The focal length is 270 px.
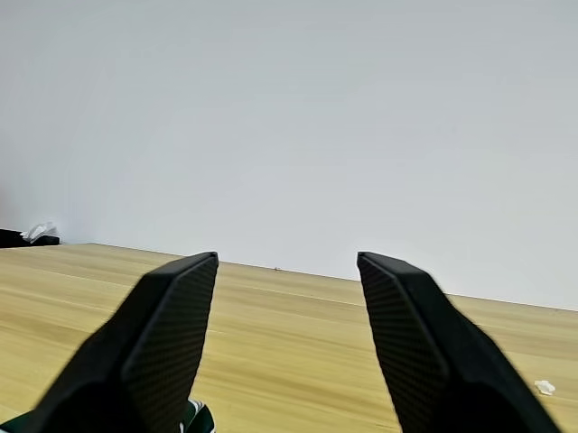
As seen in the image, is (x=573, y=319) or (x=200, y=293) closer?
(x=200, y=293)

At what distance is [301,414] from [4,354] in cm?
30.1

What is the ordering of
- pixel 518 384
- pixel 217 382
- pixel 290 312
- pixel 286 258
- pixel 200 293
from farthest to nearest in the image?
pixel 286 258 → pixel 290 312 → pixel 217 382 → pixel 200 293 → pixel 518 384

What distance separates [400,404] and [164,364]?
6.0 cm

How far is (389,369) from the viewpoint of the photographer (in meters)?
0.078

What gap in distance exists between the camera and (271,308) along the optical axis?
466mm

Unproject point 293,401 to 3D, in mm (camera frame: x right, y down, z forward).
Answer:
(4, 148, 240)

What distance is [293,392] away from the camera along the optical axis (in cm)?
25.1

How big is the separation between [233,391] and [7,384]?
191 mm

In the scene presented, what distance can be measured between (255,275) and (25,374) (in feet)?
1.485

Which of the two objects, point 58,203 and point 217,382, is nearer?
point 217,382

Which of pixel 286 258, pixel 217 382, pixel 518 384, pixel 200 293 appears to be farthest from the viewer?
pixel 286 258

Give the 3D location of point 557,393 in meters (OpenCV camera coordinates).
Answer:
(0.278, 0.168, 0.276)

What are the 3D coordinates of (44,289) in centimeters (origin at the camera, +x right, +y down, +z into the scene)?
(-41.9, 9.8, 46.8)

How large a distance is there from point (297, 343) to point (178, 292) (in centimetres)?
30.6

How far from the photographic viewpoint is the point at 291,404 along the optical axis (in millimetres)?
236

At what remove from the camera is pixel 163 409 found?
6.4 cm

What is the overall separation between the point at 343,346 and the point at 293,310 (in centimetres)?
12.8

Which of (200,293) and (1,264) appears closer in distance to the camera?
(200,293)

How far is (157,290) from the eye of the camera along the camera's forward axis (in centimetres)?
6.7

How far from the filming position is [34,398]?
0.704 feet

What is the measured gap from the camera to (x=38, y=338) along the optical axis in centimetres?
30.9

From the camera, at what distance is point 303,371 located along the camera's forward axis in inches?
11.34
